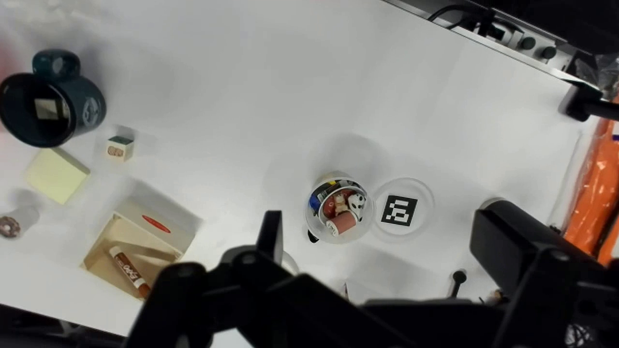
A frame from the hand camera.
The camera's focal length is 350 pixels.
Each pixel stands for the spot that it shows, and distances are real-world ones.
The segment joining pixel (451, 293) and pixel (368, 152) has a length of 344 millimetres.
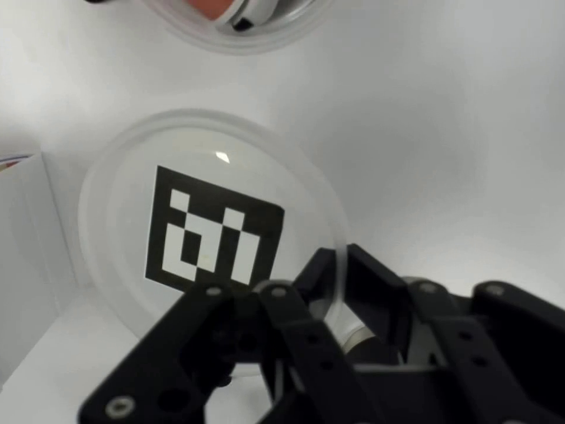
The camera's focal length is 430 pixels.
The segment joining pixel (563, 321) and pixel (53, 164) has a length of 307 millimetres.
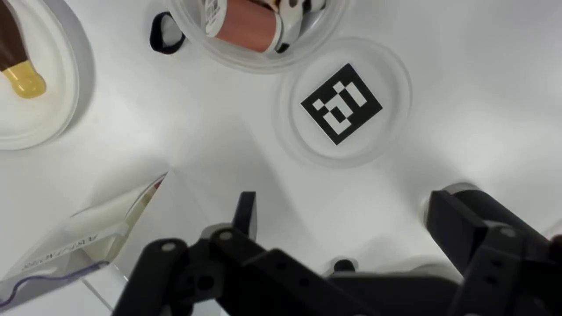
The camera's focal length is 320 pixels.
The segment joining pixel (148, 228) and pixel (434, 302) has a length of 206 millimetres.
